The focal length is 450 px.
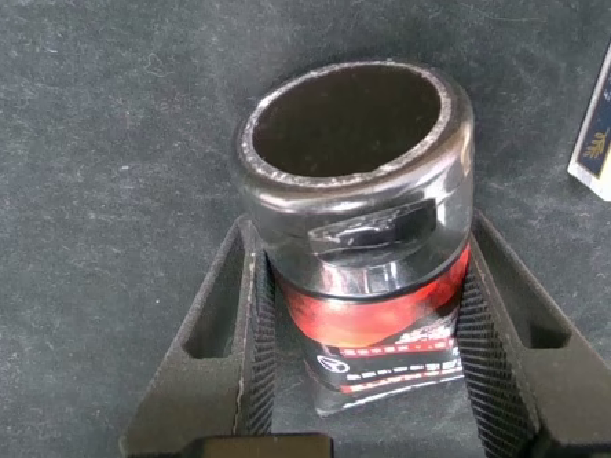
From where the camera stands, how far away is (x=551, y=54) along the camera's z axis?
106 mm

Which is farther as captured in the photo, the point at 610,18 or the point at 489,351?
the point at 610,18

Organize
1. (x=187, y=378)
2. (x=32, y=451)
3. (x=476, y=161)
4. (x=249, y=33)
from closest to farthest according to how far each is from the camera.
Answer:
(x=187, y=378) < (x=249, y=33) < (x=476, y=161) < (x=32, y=451)

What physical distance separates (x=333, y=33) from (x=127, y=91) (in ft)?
0.164

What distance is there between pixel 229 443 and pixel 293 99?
6.7 centimetres

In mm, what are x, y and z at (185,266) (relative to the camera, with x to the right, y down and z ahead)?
(-36, 11, 133)

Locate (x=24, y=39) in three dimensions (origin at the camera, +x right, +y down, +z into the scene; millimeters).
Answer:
(-61, -41, 98)

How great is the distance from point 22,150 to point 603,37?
0.478 ft

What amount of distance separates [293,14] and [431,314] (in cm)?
7.3

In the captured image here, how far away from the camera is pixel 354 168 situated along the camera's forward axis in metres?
0.077

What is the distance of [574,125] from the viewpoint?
11.7 cm

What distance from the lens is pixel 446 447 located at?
0.191m

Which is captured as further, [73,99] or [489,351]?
[73,99]

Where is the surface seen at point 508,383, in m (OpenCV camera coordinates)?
(0.034, 0.026, 0.073)

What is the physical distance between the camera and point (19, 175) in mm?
116

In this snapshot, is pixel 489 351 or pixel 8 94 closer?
pixel 489 351

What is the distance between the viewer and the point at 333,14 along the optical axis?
0.099 m

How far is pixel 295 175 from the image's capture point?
7.9cm

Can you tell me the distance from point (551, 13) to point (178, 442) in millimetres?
117

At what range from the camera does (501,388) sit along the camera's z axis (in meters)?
0.077

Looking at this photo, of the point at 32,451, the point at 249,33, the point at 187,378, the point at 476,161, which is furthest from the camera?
the point at 32,451

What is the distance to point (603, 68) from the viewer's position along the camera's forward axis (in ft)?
0.357
